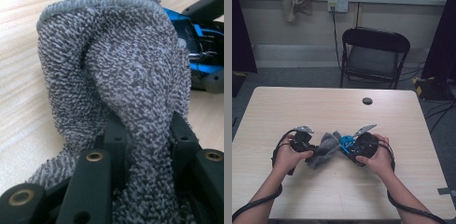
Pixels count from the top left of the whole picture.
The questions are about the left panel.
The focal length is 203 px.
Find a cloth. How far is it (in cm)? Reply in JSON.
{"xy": [121, 84], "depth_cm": 8.3}
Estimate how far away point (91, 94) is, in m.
0.100
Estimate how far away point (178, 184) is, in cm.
7.8
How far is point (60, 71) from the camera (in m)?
0.095
